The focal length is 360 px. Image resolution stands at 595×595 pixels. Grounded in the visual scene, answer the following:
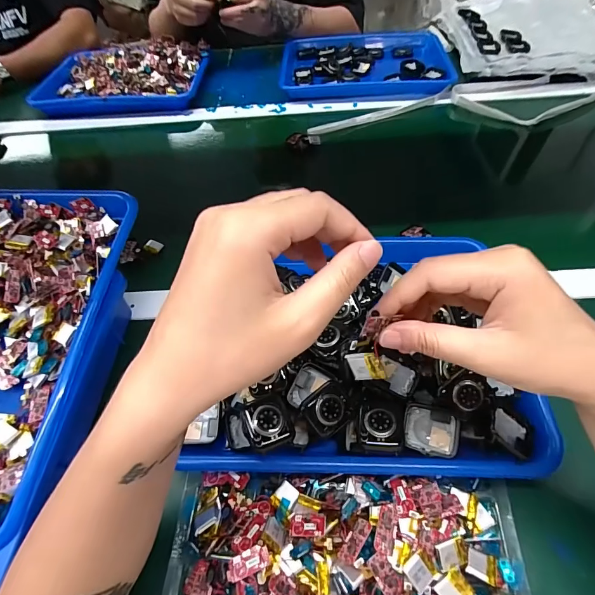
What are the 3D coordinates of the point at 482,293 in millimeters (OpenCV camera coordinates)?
(94, -2, 183)

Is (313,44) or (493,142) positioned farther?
(493,142)

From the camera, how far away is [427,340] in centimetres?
19.9

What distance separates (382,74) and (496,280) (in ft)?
2.330

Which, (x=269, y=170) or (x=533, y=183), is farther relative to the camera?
(x=533, y=183)

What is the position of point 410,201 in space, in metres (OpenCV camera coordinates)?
(0.680, -0.581, 2.172)

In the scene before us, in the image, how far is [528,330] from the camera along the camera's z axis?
0.583 feet

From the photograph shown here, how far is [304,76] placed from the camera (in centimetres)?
75.0

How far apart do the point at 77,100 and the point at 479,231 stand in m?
1.743

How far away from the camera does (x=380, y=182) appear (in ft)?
7.035

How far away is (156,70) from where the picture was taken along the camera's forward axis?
754 mm

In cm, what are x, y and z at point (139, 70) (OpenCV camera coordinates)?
(-33.1, -47.6, 75.2)

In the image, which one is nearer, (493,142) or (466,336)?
(466,336)

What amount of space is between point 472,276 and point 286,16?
2.768ft

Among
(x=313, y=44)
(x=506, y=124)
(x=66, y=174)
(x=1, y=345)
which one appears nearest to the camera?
(x=1, y=345)

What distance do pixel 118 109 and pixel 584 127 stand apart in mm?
1671

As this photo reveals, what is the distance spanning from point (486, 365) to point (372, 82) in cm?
69.4

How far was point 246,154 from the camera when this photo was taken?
122.7 cm

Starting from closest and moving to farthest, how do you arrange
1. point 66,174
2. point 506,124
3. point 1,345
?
point 1,345 < point 506,124 < point 66,174

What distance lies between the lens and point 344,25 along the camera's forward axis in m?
0.836

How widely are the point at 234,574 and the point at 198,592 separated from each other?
0.040 metres

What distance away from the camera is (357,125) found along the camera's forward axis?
2.131 ft

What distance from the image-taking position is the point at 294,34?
81.6 cm
